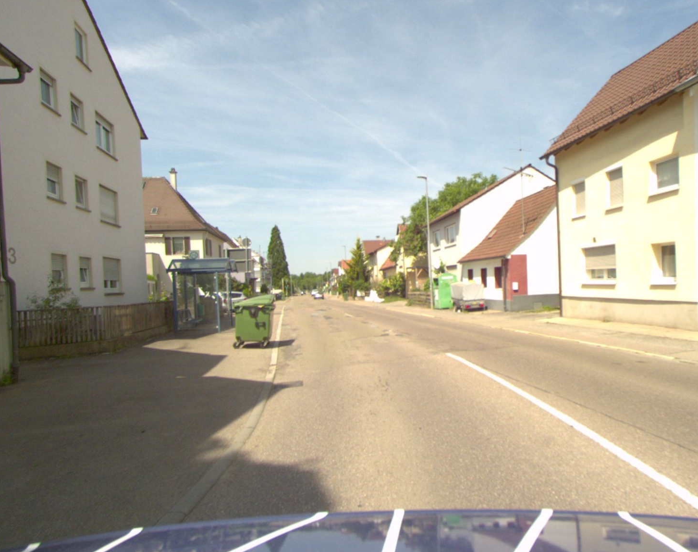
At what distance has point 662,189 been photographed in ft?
37.9

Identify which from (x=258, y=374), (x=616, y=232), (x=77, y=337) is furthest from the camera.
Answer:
(x=616, y=232)

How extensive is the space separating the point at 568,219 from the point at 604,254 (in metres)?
2.24

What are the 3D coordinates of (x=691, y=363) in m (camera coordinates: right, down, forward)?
(6.33, 1.61, 7.28)

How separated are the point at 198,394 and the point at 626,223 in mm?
12579

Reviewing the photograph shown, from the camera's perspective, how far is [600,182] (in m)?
13.7

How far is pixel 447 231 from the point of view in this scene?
100 feet

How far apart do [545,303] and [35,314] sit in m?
19.6

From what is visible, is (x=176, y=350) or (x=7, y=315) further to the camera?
(x=176, y=350)

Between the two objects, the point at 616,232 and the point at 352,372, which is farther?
the point at 616,232

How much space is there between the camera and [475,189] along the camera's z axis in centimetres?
3473

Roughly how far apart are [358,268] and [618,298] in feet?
159

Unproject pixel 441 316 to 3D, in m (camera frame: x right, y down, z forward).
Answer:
(4.88, 2.07, 21.81)

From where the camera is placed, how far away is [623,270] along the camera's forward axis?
1267 cm

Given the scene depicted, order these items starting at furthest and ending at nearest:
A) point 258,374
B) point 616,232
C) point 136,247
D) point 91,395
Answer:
point 136,247 → point 616,232 → point 258,374 → point 91,395

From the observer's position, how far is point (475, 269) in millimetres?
24877

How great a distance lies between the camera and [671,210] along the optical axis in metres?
10.9

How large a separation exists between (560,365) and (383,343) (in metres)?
5.75

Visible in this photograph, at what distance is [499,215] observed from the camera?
27075 mm

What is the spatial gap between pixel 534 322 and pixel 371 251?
179 feet

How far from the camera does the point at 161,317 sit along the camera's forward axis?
16.5 metres

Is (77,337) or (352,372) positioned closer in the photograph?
(352,372)

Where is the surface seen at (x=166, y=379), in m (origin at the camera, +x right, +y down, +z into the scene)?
(-3.53, 2.07, 9.15)
